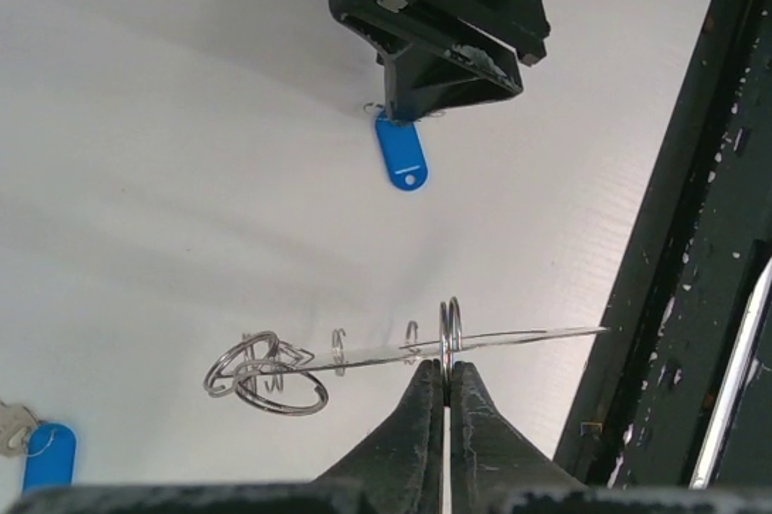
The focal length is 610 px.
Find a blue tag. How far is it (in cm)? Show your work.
Position in the image: (53, 439)
Edge pixels: (27, 456), (73, 462)
Span in the image = sqrt((73 - 27)^2 + (462 - 456)^2) = 46 px
Actual span: about 2.2 cm
Distance from the camera = focal length * actual span / span in the image = 610 * 2.2 / 46 = 29.2 cm
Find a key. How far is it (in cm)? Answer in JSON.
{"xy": [12, 421], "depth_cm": 30.9}
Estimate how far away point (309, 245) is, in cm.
33.7
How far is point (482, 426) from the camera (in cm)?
10.0
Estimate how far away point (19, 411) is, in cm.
31.0
